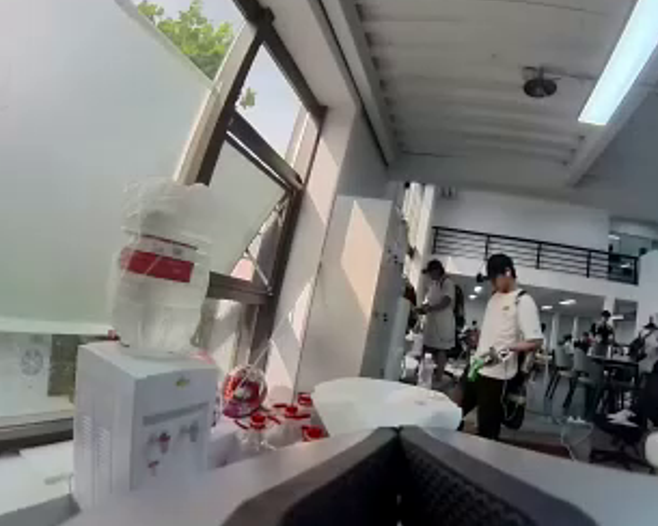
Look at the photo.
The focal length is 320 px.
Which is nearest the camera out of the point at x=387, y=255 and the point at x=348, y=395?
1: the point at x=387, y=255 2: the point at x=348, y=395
2
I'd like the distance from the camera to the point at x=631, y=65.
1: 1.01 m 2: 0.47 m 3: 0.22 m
1
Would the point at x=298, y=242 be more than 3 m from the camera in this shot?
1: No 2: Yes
1
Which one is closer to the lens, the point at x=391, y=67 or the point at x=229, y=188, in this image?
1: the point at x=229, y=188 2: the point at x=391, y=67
1
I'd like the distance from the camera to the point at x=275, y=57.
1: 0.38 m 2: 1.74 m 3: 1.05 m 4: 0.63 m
2
